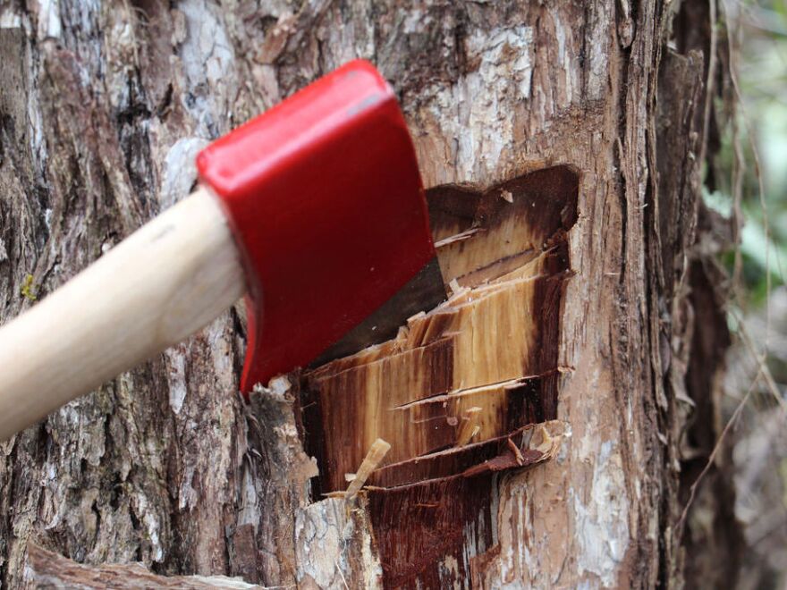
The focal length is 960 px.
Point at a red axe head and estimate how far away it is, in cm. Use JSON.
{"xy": [325, 221], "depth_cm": 39.7}
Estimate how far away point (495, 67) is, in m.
0.457
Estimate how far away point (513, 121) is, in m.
0.461
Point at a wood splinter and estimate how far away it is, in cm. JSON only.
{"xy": [368, 467], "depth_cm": 46.0}
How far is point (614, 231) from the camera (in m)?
0.490
